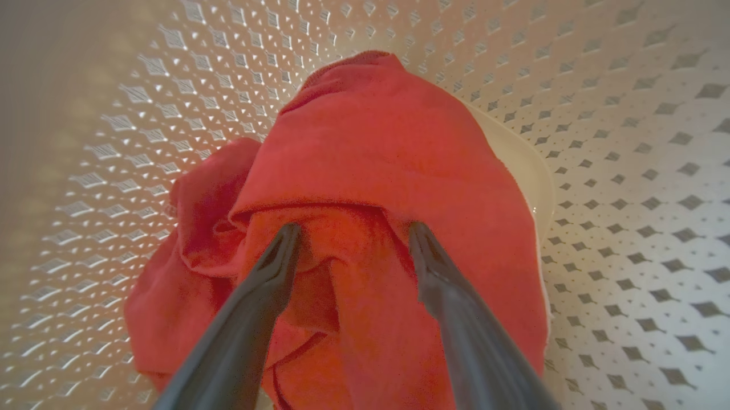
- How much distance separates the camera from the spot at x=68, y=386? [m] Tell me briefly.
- The depth is 0.125 m.
